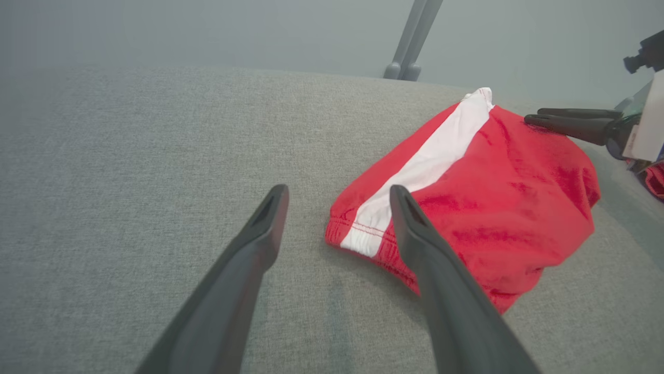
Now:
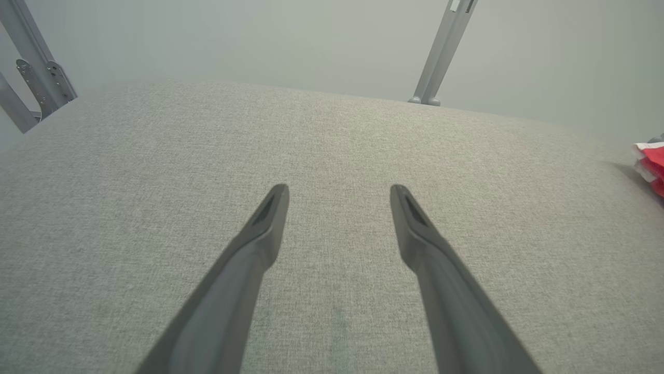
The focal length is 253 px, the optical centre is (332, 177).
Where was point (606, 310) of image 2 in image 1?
[606, 338]
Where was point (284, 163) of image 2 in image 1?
[245, 191]
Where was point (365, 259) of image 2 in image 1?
[354, 323]
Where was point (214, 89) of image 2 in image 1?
[148, 81]
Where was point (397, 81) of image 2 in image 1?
[374, 46]
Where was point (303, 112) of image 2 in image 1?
[266, 109]
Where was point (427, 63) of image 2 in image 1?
[407, 24]
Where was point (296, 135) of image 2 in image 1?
[258, 146]
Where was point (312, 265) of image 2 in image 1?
[290, 342]
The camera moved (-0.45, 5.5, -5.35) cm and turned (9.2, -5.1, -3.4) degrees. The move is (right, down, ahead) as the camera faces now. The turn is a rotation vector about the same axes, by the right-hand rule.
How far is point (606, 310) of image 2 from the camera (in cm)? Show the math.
Same point in image 1: (606, 338)
Lens distortion: too large to triangulate
Depth ≈ 19.2 cm
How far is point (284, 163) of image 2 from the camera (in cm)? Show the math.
Same point in image 1: (245, 191)
Lens distortion: small
With the camera's turn undone = (245, 191) rotated by (-9.2, 5.1, 3.4) degrees = (266, 227)
Shift in y = 227 - 163 = 64 px
Pixels from centre = 227 - 177 = 50 px
Depth = (focal length · move down - pixels from centre · move ahead) / shift = (253 · 5.5 - 50 · (-5.35)) / 64 = (1391.5 - (-267.5)) / 64 = 1659 / 64 = 25.9 cm
